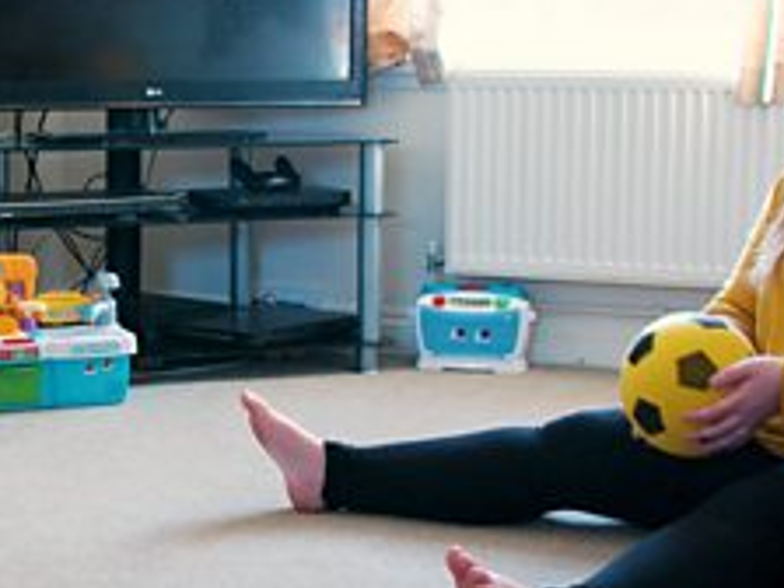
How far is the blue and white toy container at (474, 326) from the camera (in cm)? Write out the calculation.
Endpoints: (414, 322), (535, 322)
Actual size ~ 25.9 cm
Size in pixels = 535 - 414 = 121 px
Focal length ~ 1780 px
Distance from the camera = focal length * actual size / size in pixels = 1780 * 25.9 / 121 = 381.0 cm
